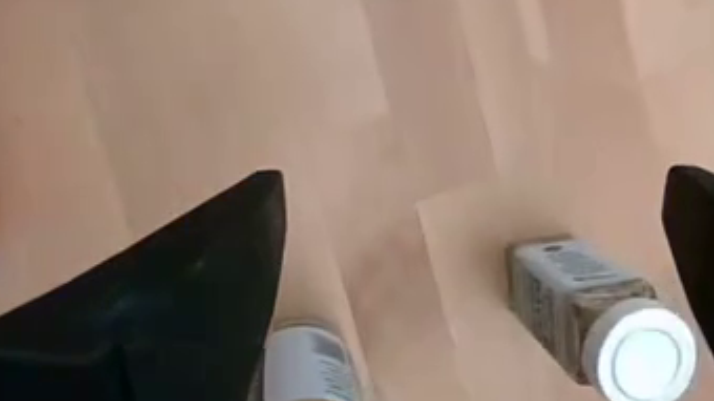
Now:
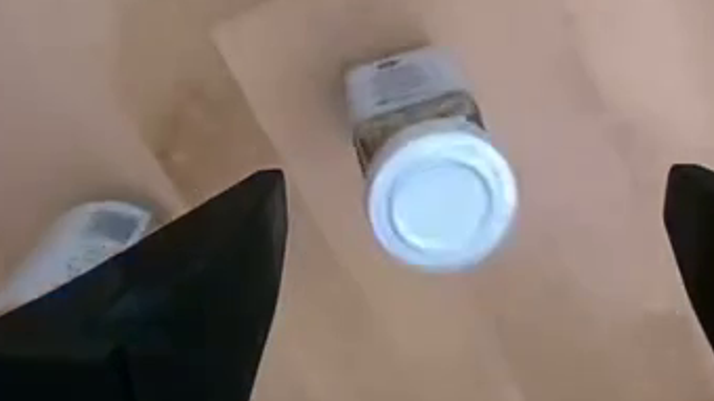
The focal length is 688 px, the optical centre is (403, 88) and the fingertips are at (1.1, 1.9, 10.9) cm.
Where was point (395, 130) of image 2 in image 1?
[607, 303]
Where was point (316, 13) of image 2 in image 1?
[496, 199]
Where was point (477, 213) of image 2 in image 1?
[671, 371]
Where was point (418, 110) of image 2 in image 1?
[617, 289]
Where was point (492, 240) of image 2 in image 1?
[679, 391]
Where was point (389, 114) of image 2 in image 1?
[592, 289]
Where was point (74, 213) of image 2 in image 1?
[291, 333]
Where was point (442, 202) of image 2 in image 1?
[648, 361]
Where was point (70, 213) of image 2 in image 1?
[286, 331]
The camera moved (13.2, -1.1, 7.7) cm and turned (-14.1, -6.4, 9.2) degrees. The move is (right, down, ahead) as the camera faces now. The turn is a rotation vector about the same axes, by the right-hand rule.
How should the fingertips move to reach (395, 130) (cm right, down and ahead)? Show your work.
Match in image 1: (607, 303)
Lens distortion: small
Without the rotation = (607, 303) rotated by (14.1, 6.4, -9.2) degrees = (703, 92)
Shift in x = 703 - 395 = 308 px
Pixels from centre = 703 - 403 = 300 px
Depth = (focal length * move right - pixels from centre * move ahead) / shift = (688 * 13.2 - 300 * 7.7) / 308 = (9081.6 - 2310) / 308 = 6771.6 / 308 = 22.0 cm
Right of the camera = (x - centre x) * depth / focal length = (395 - 403) * 22.0 / 688 = -0.3 cm
Down from the camera = (y - centre y) * depth / focal length = (130 - 88) * 22.0 / 688 = 1.3 cm
Offset = (right, down, depth) - fingertips = (-0.3, 1.3, 22.0) - (1.1, 1.9, 10.9) = (-1.4, -0.6, 11.1) cm
Between the fingers? no
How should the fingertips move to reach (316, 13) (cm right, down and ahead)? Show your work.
Match in image 1: (496, 199)
Lens distortion: small
Without the rotation = (496, 199) rotated by (14.1, 6.4, -9.2) degrees = (578, 7)
Shift in x = 578 - 316 = 262 px
Pixels from centre = 578 - 403 = 175 px
Depth = (focal length * move right - pixels from centre * move ahead) / shift = (688 * 13.2 - 175 * 7.7) / 262 = (9081.6 - 1347.5) / 262 = 7734.1 / 262 = 29.5 cm
Right of the camera = (x - centre x) * depth / focal length = (316 - 403) * 29.5 / 688 = -3.7 cm
Down from the camera = (y - centre y) * depth / focal length = (13 - 88) * 29.5 / 688 = -3.2 cm
Offset = (right, down, depth) - fingertips = (-3.7, -3.2, 29.5) - (1.1, 1.9, 10.9) = (-4.8, -5.1, 18.6) cm
Between the fingers? no
